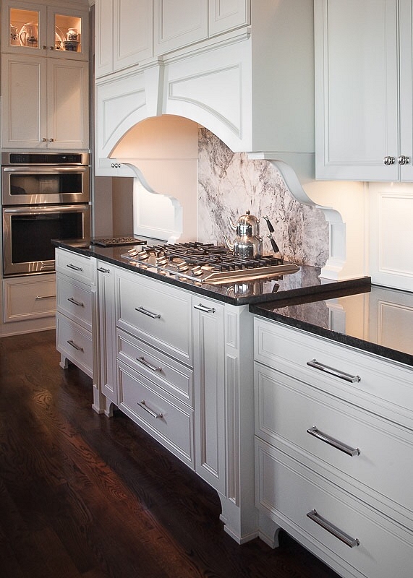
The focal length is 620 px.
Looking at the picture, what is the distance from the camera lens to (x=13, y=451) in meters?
2.93

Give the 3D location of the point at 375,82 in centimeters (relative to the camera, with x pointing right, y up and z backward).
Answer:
(55, 67, -199)

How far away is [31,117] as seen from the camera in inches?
192

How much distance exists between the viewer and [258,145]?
2205 mm

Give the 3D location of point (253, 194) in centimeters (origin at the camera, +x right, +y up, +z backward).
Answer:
(23, 46, -298)

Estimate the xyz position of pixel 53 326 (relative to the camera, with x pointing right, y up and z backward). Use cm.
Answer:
(-130, -32, -523)

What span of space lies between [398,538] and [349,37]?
1.56 m

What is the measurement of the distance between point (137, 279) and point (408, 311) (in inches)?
50.0

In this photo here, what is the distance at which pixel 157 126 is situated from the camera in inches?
130

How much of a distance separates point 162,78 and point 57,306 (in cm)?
189

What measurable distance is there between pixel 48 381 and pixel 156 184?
4.94 feet

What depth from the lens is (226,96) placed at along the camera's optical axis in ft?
7.64

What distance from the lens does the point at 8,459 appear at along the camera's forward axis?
2.85m

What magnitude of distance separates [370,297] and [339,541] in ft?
2.76

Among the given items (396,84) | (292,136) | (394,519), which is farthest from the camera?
(292,136)

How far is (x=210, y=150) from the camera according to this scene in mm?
3260

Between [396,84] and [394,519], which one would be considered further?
[396,84]

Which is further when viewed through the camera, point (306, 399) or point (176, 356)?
point (176, 356)

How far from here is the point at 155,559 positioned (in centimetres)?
211

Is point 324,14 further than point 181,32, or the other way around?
point 181,32

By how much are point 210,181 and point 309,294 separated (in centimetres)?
124

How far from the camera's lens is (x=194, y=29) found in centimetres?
246

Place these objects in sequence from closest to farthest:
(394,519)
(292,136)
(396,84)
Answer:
(394,519) < (396,84) < (292,136)
